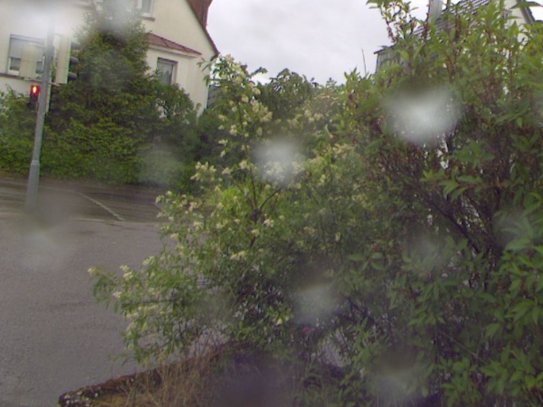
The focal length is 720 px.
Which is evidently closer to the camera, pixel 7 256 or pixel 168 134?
pixel 7 256

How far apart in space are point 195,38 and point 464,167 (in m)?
27.1

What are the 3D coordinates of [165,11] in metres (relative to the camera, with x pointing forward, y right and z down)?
(28.17, -4.07, -7.18)

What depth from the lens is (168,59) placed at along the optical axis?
91.7 feet

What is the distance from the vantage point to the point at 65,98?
82.4 ft

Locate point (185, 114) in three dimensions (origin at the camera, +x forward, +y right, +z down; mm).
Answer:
(28503, -3290, -3376)

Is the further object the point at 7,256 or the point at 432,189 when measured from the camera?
the point at 7,256

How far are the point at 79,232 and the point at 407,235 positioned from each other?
28.9ft

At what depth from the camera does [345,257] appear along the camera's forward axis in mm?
3152

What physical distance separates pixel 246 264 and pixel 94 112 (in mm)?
17559

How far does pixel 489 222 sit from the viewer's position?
219 centimetres

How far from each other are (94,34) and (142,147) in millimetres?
4044

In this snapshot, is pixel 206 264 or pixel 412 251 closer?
pixel 412 251

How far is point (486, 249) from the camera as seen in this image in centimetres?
253

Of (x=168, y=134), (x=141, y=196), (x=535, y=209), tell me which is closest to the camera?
(x=535, y=209)

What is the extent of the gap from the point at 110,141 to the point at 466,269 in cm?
2319

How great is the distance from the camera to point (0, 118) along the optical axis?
2512 centimetres

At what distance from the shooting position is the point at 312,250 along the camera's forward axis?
129 inches

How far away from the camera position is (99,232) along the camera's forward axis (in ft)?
36.4

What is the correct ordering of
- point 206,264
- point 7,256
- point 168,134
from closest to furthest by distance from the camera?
1. point 7,256
2. point 206,264
3. point 168,134

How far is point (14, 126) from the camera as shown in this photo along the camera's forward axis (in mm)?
24781

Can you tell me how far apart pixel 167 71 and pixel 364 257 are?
2644 centimetres

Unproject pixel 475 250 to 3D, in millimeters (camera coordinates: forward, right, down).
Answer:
(2170, 630, 140)
